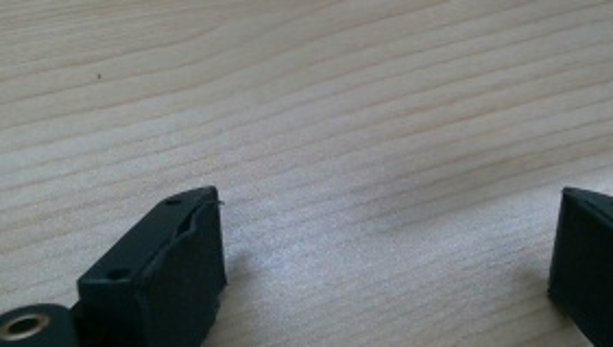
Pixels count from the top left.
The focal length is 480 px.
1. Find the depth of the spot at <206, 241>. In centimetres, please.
8.4 centimetres.
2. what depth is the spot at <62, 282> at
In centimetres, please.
10.9 centimetres.
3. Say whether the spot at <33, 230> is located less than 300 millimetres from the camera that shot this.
Yes.
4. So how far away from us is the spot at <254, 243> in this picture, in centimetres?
11.1 centimetres.
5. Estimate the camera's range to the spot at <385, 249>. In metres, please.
0.108 metres.
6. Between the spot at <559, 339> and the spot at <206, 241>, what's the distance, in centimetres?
7.5 centimetres.
